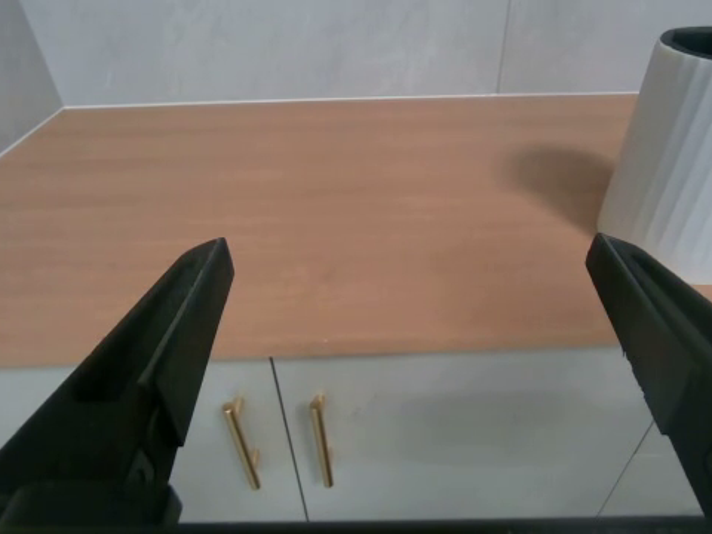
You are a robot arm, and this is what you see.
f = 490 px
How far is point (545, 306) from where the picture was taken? Depth: 418 mm.
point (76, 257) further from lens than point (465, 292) Yes
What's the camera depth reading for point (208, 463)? Roughly 546 mm.
